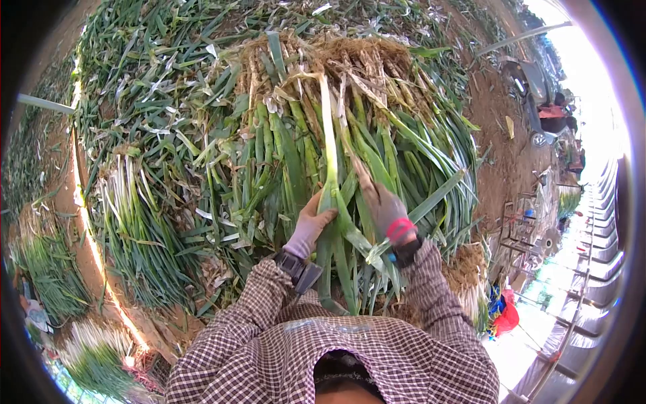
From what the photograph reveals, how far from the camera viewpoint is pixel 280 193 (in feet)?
2.011

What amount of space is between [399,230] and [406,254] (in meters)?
0.051

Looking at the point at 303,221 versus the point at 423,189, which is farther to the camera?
the point at 423,189

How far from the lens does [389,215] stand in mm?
423

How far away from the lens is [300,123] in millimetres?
587

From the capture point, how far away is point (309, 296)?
0.547 meters

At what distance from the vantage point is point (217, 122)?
87.8 cm

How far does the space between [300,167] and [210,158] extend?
0.599 m

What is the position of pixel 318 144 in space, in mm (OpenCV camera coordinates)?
(8, -179, 604)

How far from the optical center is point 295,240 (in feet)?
1.351

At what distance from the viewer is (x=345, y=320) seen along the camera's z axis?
32.1 cm

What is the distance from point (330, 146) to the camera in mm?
491

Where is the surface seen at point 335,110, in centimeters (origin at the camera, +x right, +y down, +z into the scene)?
(5.9, -28.7, 59.1)

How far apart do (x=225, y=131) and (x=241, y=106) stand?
0.170 meters

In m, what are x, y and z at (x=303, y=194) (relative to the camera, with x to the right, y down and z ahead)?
(-0.037, -0.028, 0.602)

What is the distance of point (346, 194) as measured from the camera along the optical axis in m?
0.586

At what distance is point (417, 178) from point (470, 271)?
118.2cm

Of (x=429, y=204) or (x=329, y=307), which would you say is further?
(x=429, y=204)

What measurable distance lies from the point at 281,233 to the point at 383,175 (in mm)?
365

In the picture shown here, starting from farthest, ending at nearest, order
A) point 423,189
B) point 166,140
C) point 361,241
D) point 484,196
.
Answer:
point 484,196
point 166,140
point 423,189
point 361,241

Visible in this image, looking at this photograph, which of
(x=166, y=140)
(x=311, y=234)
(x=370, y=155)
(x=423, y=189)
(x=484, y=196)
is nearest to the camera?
(x=311, y=234)

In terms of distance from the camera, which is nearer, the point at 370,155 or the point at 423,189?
the point at 370,155

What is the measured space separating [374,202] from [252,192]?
38.7cm
